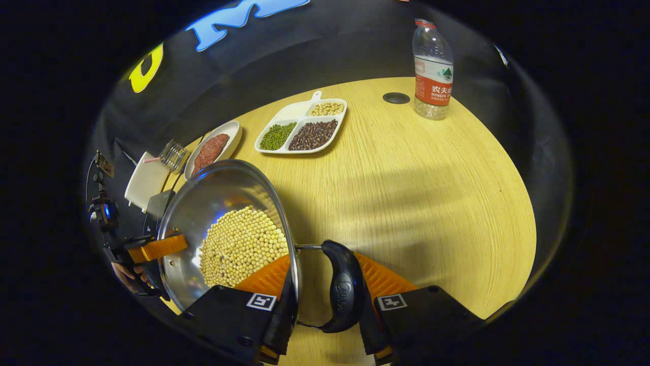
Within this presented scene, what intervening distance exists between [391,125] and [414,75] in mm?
305

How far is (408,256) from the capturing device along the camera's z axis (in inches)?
5.11

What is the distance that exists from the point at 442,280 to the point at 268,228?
0.674 feet

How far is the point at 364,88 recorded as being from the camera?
31.8 cm

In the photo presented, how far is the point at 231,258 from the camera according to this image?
17.3 cm

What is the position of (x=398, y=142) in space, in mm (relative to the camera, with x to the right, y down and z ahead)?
(101, -70, 204)

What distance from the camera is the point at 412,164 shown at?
18.1cm

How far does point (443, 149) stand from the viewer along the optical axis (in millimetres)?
177

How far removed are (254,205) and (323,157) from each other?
12.0 cm

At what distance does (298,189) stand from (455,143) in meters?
0.24

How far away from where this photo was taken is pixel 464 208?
0.13m

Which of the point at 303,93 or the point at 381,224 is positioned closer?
the point at 381,224

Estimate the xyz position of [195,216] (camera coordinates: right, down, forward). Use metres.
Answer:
(-0.210, 0.054, 0.195)

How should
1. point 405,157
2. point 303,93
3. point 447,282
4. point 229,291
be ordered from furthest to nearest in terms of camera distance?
point 303,93
point 405,157
point 447,282
point 229,291

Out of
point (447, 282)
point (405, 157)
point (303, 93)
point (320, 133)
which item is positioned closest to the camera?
point (447, 282)

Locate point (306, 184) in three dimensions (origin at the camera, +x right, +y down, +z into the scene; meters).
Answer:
(-0.026, -0.004, 0.212)

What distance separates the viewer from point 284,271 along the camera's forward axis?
100mm

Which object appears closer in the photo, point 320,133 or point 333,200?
point 333,200

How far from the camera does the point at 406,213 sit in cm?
15.3

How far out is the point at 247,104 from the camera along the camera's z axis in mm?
421

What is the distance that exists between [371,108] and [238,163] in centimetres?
25.0

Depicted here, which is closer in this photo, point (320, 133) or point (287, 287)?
point (287, 287)

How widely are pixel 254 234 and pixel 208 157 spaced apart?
0.28 meters
